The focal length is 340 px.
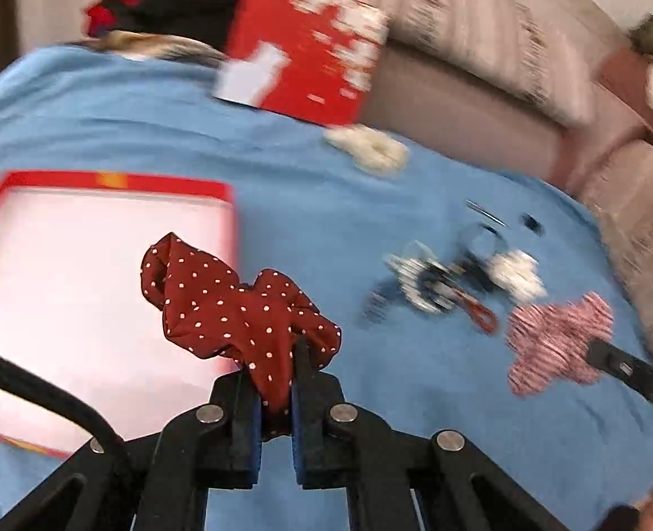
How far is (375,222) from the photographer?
40.6 centimetres

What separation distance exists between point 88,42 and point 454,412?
0.859m

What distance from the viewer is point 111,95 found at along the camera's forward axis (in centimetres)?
42.7

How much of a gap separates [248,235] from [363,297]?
0.415ft

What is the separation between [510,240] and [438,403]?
336 millimetres

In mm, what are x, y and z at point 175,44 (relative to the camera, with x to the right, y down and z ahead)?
(-281, -436, 523)

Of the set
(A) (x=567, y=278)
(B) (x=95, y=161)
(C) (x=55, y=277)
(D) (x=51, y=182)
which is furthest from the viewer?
(A) (x=567, y=278)

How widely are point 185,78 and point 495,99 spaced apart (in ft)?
2.043

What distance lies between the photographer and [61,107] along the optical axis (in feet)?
1.238

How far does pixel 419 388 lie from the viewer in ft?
0.923

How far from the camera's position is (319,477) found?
0.069 meters

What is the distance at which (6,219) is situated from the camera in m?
0.228

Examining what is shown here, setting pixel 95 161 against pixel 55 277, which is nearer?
pixel 55 277

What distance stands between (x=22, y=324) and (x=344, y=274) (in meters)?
0.293

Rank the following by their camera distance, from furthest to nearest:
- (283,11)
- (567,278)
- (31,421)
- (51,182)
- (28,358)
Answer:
(567,278) → (283,11) → (51,182) → (28,358) → (31,421)

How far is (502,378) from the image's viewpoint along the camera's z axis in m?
0.317

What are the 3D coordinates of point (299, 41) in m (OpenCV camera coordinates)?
(-0.032, -0.358, 0.466)

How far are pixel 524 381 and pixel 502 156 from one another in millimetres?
648

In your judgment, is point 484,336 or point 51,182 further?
point 484,336

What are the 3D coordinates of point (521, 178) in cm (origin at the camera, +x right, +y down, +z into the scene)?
(46.6, -19.7, 69.7)

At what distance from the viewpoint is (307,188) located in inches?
16.06

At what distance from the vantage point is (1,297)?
183mm

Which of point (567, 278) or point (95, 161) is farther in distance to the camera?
point (567, 278)
